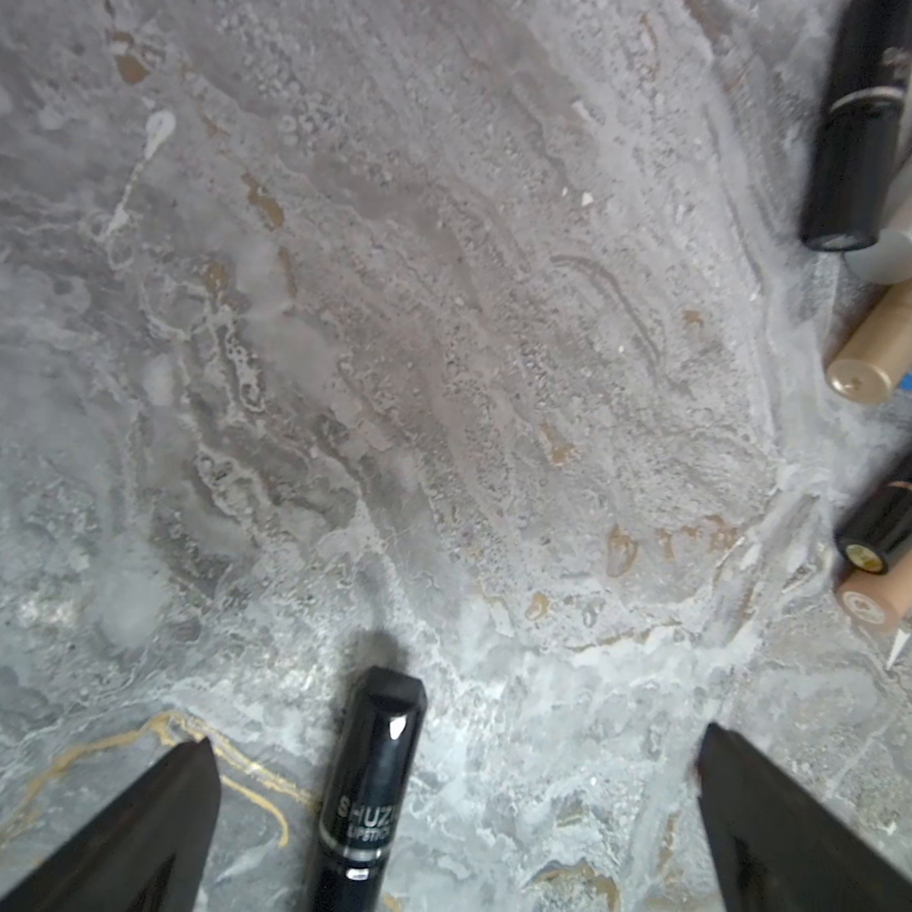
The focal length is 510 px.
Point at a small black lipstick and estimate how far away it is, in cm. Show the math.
Pixel: (375, 748)
Endpoints: (328, 785), (401, 803)
Size in the image = sqrt((401 - 328)**2 + (803 - 785)**2) = 75 px
Real size ~ 1.9 cm
Depth = focal length * real size / size in the image = 510 * 1.9 / 75 = 12.9 cm
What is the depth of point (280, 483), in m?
0.12
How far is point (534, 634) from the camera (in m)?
0.16
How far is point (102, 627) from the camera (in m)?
0.12
